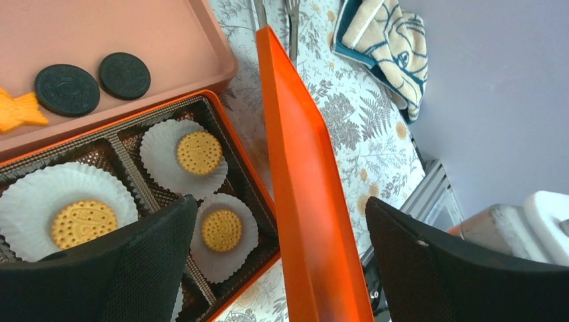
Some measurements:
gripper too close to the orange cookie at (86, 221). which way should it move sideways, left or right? right
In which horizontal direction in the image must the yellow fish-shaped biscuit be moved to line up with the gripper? right
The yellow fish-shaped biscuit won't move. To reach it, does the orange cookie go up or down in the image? up
